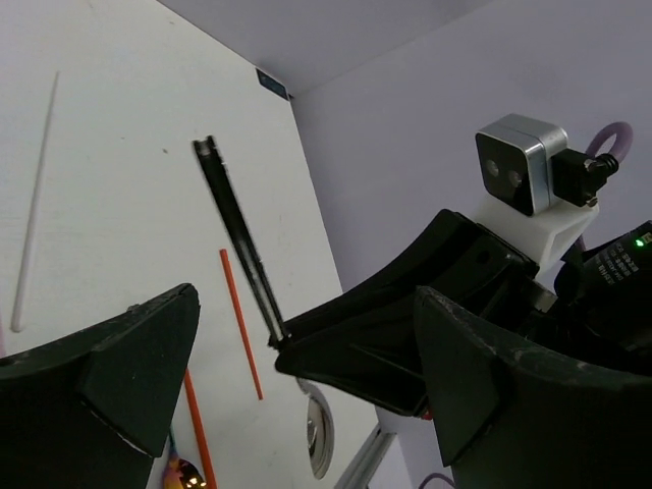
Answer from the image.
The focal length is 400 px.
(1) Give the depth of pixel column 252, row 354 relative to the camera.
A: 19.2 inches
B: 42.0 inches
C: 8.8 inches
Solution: A
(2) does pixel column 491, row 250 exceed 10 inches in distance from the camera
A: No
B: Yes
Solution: A
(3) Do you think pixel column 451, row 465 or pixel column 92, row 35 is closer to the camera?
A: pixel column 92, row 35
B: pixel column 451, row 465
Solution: B
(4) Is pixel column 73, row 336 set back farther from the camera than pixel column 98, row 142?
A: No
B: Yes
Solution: A
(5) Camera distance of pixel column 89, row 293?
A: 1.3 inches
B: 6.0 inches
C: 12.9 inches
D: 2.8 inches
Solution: C
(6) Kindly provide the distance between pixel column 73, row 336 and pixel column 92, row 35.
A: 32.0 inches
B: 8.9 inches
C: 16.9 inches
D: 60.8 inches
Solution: C
